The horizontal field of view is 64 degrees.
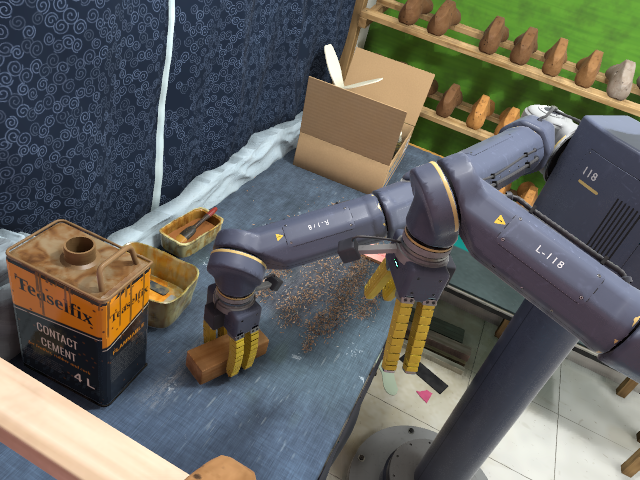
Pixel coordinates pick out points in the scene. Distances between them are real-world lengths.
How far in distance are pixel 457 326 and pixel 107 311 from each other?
6.900 ft

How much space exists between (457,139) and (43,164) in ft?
5.83

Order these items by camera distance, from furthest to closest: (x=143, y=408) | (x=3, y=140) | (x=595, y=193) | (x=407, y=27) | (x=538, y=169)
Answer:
1. (x=407, y=27)
2. (x=538, y=169)
3. (x=595, y=193)
4. (x=143, y=408)
5. (x=3, y=140)

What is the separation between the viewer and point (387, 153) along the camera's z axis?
4.830 ft

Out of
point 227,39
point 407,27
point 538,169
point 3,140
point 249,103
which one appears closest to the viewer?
point 3,140

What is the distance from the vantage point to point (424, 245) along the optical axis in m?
0.67

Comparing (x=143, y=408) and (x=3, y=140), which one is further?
(x=143, y=408)

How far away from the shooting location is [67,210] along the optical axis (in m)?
0.92

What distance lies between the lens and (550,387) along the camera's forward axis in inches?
92.58

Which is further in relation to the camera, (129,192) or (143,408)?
(129,192)

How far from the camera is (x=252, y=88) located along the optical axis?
1388mm

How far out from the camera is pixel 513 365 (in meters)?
1.26

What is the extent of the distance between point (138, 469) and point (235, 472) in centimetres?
9.9

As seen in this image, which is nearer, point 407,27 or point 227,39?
point 227,39

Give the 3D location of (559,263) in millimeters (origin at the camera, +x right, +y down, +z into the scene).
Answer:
(248, 24, 531)

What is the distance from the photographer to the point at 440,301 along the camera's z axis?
8.737ft

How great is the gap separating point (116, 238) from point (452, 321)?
1.87 meters

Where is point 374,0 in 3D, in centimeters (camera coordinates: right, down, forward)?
(22.1, -96.9, 207.6)

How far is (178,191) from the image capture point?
126.7cm

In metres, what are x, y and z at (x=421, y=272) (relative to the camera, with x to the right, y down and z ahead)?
(0.123, 0.039, 0.620)

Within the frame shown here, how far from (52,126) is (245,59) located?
0.59m

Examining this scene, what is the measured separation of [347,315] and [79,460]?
806mm

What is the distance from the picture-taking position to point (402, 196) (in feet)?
2.64
